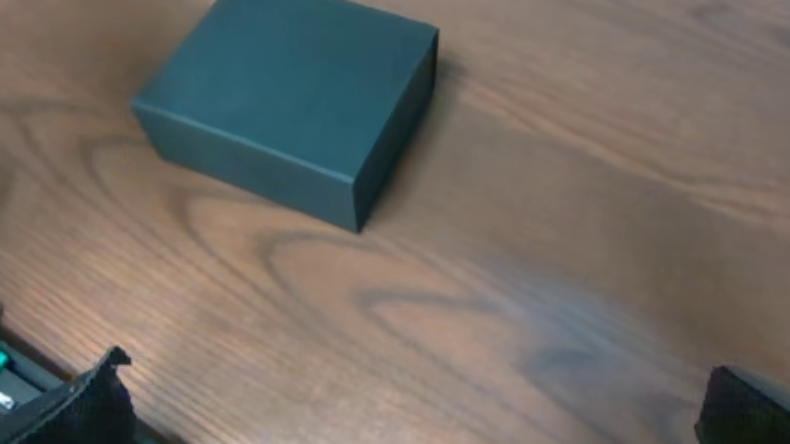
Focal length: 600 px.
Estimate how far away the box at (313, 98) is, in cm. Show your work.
True size: about 21.2 cm
Opposite edges: (179, 47), (409, 135)
Size in pixels = sqrt((409 - 179)^2 + (135 - 47)^2) = 246 px
Depth = focal length * true size / size in pixels = 600 * 21.2 / 246 = 51.7 cm
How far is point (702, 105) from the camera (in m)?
0.600
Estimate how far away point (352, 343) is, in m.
0.463
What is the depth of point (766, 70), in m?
0.627
